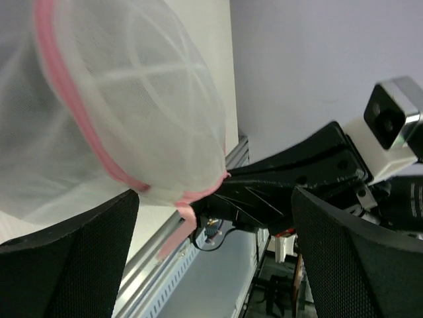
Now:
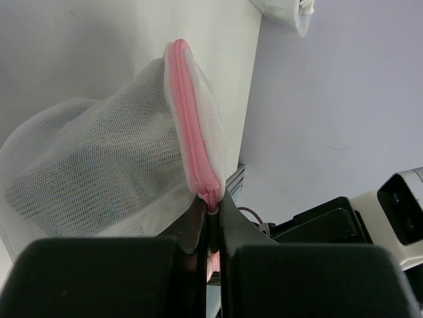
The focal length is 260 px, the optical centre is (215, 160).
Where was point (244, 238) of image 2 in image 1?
on the gripper
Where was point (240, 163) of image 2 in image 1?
[242, 136]
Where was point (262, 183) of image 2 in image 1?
[267, 151]
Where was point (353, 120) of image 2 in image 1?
[343, 69]
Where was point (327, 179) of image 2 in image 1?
hidden
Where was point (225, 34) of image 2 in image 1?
[189, 15]
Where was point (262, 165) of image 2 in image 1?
[263, 133]
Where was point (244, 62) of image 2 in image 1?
[219, 36]
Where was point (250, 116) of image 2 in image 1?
[242, 88]
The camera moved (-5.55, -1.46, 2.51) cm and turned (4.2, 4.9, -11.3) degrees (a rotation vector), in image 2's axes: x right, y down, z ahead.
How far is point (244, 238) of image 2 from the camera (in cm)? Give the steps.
Match in image 1: it moves with the camera, so can't triangulate
Estimated depth ~ 7.7 cm
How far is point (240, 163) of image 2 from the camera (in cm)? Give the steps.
Match in image 1: (242, 136)
Lens distortion: small
With the camera's turn undone = (242, 136) rotated by (-4.2, -4.9, 11.3) degrees = (222, 159)
Disparity in x = 222 - 240 = -18 px
Pixels from centre = 222 - 215 = 7 px
Depth = (focal length * move right - pixels from centre * move ahead) / disparity = (260 * (-5.55) - 7 * 2.51) / (-18) = (-1443 - 17.57) / (-18) = -1460.57 / (-18) = 81.1 cm
